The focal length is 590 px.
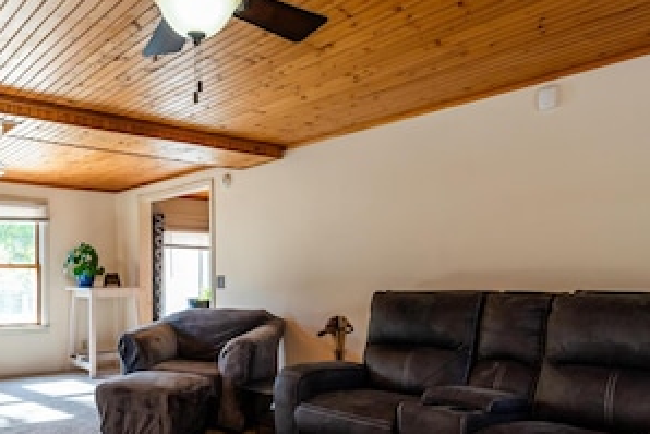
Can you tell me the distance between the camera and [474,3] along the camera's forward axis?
284 centimetres

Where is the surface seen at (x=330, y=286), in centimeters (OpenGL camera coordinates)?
(0, -58, -495)

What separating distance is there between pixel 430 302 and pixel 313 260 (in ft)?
4.90

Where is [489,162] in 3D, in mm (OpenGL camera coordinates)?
(987, 333, -4130)

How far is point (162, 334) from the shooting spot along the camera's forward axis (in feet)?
16.1

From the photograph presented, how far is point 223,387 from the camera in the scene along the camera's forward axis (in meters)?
4.28

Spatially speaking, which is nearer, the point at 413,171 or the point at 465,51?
the point at 465,51

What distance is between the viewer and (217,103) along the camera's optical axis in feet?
13.1

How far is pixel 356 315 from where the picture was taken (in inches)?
187

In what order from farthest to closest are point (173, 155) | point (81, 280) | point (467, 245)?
1. point (81, 280)
2. point (173, 155)
3. point (467, 245)

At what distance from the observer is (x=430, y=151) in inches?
174

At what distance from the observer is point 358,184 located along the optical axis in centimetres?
483

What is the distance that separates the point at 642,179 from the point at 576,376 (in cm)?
115

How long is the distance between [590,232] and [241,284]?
3.03 m

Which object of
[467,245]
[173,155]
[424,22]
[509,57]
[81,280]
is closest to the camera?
[424,22]

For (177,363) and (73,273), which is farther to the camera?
(73,273)

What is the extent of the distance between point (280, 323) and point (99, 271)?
2982 millimetres

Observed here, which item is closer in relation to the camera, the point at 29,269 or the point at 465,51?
the point at 465,51

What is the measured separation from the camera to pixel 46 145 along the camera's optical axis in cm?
469

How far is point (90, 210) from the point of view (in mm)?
7241

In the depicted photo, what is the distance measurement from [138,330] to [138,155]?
161 centimetres

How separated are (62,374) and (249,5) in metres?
5.80

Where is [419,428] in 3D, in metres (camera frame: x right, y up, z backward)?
(0.42, -1.02, -2.95)
